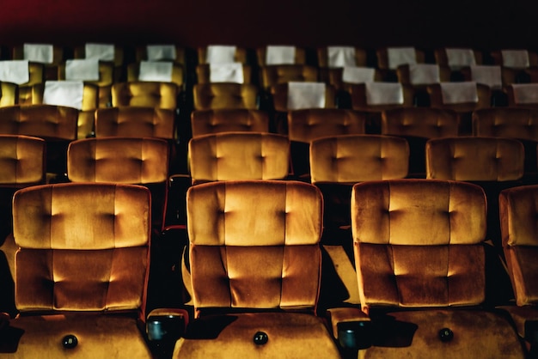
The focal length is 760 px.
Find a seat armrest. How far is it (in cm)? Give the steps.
Pixel: (351, 327)
Edges: (333, 308), (368, 347)
Apparent size = √((368 - 333)² + (347 - 308)²) = 52 px
Physical size ≈ 20.3 cm
Distance = focal length · physical size / apparent size = 760 · 20.3 / 52 = 296.7 cm
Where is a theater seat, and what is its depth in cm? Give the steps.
Pixel: (229, 121)
Edges: (191, 122), (268, 120)
Apparent size = √((268 - 191)² + (122 - 120)²) = 77 px
Physical size ≈ 48.5 cm
Distance = focal length · physical size / apparent size = 760 · 48.5 / 77 = 478.7 cm
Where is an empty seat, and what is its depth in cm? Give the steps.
Pixel: (479, 168)
Edges: (432, 138), (512, 186)
Apparent size = √((512 - 432)² + (186 - 138)²) = 93 px
Physical size ≈ 50.7 cm
Distance = focal length · physical size / apparent size = 760 · 50.7 / 93 = 414.3 cm
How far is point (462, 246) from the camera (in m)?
3.340
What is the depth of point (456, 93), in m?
5.634
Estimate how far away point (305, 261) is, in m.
3.284
